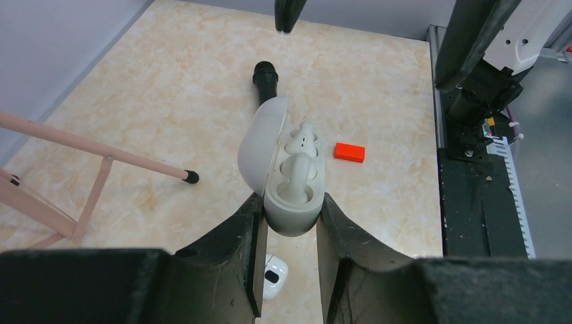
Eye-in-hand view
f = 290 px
In camera coordinates, the point at x=289, y=239 has a depth of 425 mm.
Comparing the point at x=52, y=186 with the point at x=525, y=151, the object at greater depth is the point at x=525, y=151.
The point at x=52, y=189 sits 453 mm from the camera.
The range from the camera to the point at x=56, y=71 is 562 mm.
The point at x=65, y=86 lies at roughly 576 mm from the camera.
The camera is separated from the point at x=94, y=231 by 419 mm.
